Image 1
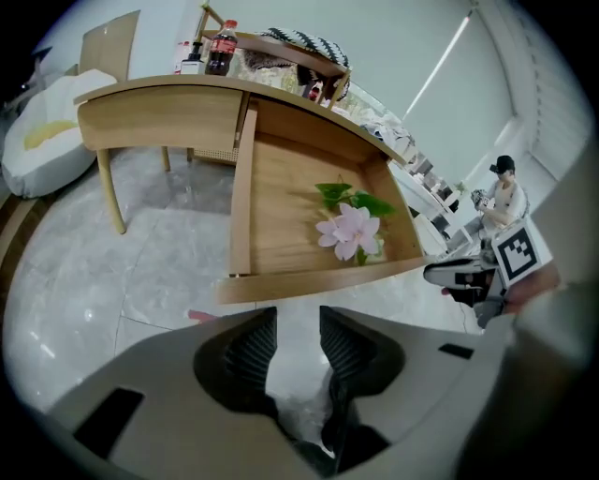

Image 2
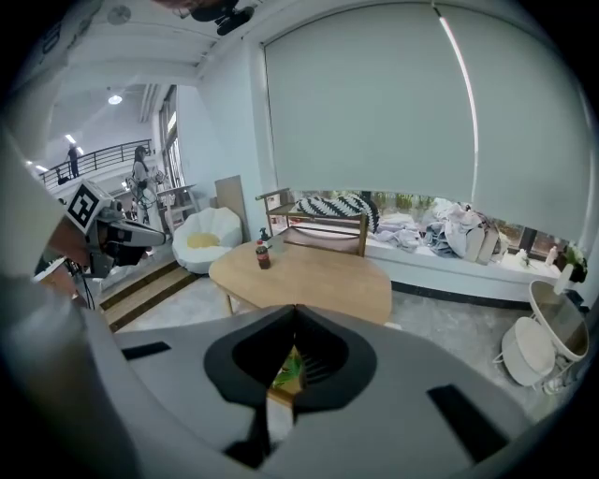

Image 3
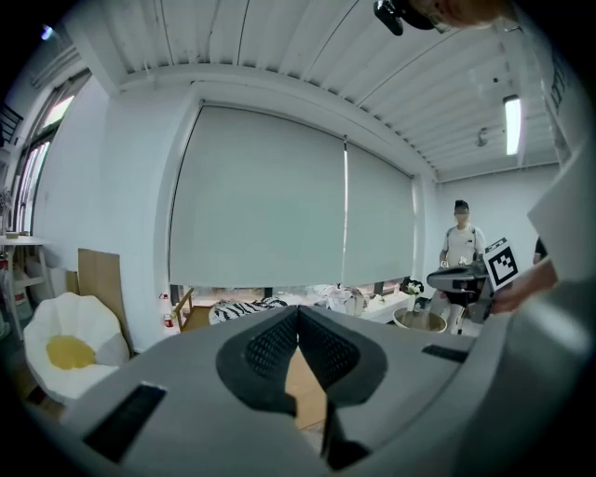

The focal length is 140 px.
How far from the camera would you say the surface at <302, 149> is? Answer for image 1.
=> Somewhere near 28.1 cm.
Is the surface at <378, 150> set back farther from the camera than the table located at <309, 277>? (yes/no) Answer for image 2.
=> Yes
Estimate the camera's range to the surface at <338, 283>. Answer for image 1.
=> Estimated at 12.7 cm.
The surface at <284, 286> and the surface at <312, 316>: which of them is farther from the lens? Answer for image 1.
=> It would be the surface at <312, 316>.
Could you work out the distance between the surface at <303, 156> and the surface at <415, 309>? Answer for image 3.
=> My estimate is 222.4 cm.
